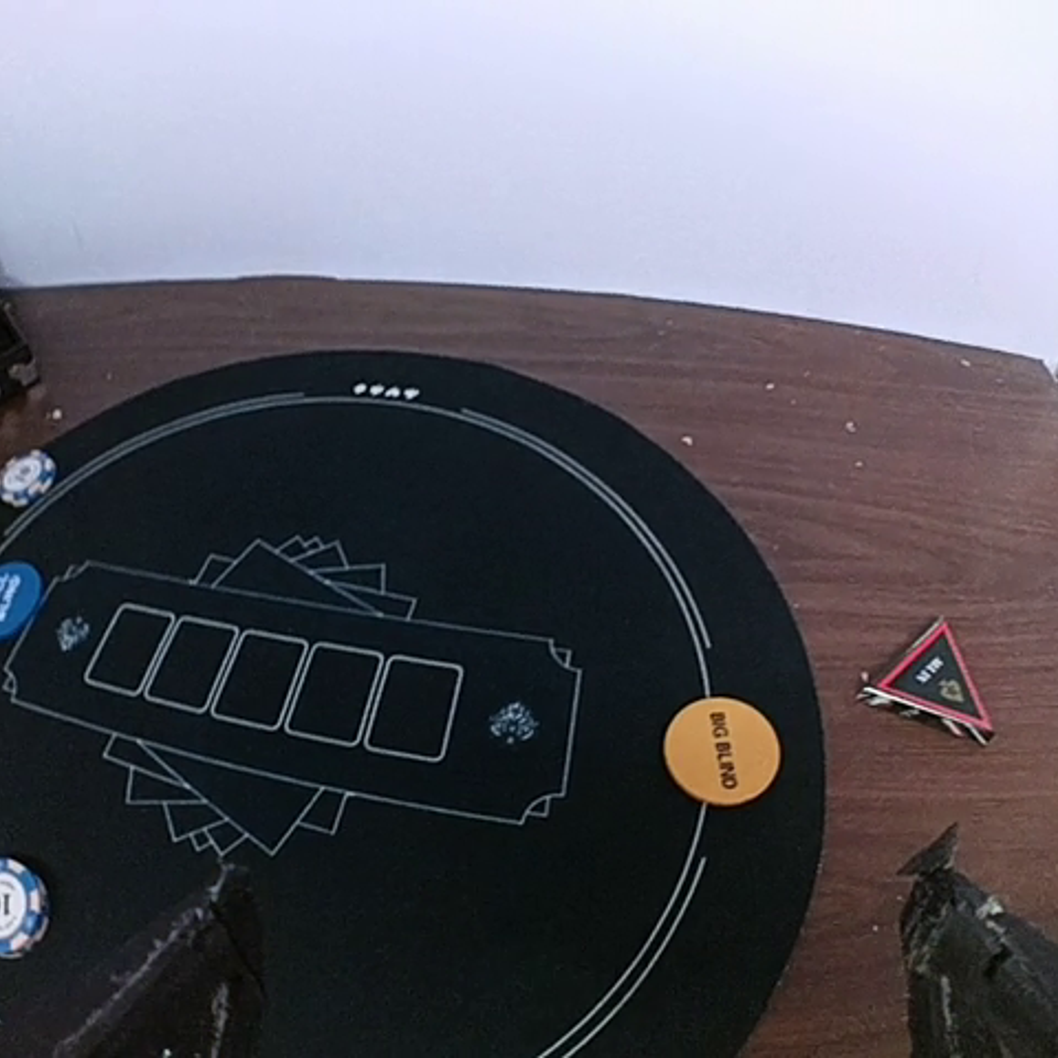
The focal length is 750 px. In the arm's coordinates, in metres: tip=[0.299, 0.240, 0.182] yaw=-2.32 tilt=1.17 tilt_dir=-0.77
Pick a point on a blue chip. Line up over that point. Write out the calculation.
Blue chip: pixel (3, 600)
Spot straight below the gripper: (559, 1027)
Error right in the picture: about -0.290 m
Error up in the picture: about 0.162 m
Picture right, in the arm's axes = (cos(yaw), sin(yaw)) = (cos(-2.32), sin(-2.32)) = (-0.681, -0.732)
Picture up, in the arm's axes = (-sin(yaw), cos(yaw)) = (0.732, -0.681)
Move = error right * picture right + error up * picture up = -0.290 * (-0.681, -0.732) + 0.162 * (0.732, -0.681) = (0.316, 0.102) m
New position = tip + move = (0.299, 0.240) + (0.316, 0.102) = (0.615, 0.342) m
Distance to move = sqrt(0.316^2 + 0.102^2) = 0.332 m
Lined up to begin with (within 0.02 m)? 0.332 >= 0.02, so no
